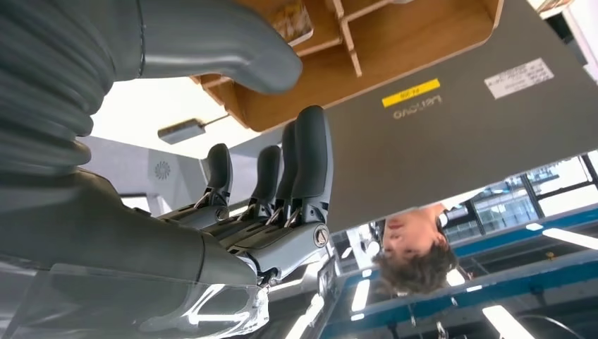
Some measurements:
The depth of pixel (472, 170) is 35 centimeters.
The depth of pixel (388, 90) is 42 centimeters.
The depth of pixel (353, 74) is 24 centimeters.
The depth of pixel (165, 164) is 159 centimeters.
